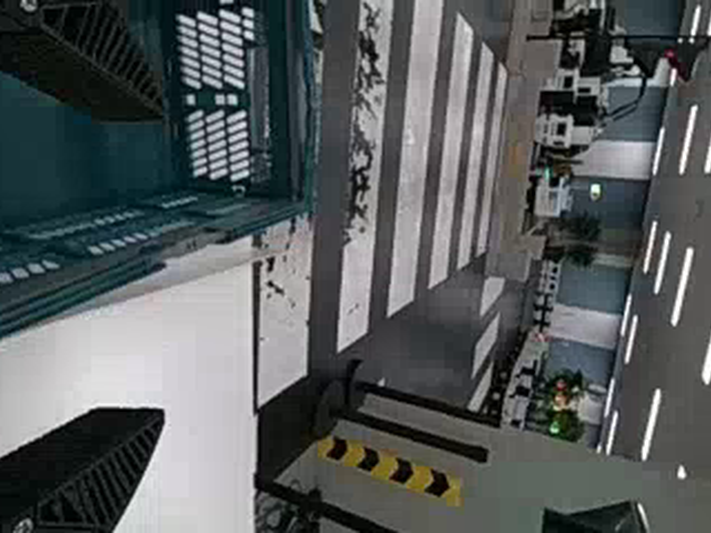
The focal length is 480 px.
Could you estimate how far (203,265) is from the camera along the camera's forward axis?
51.5cm

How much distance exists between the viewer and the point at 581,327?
14.590 metres

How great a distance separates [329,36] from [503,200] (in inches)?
194.78

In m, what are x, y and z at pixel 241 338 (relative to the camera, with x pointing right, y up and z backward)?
(-0.153, -0.097, -0.644)

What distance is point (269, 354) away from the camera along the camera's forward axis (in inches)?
82.69

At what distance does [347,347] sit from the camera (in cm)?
285.4

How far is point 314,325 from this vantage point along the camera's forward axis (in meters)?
2.429

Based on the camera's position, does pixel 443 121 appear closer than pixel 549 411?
Yes

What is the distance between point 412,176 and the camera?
338.8 centimetres

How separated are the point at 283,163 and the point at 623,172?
15.414 meters

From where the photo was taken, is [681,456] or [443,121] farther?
[681,456]

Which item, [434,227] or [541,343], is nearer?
[434,227]

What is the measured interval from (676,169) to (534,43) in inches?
225.83

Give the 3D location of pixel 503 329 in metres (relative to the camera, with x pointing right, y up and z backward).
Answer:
(2.892, -1.245, -9.493)

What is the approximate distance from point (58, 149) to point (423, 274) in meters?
3.683

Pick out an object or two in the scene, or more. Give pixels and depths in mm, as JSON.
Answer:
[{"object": "basket", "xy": [212, 227], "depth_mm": 357}]

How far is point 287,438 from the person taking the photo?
2361 millimetres

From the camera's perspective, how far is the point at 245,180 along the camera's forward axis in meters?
0.475
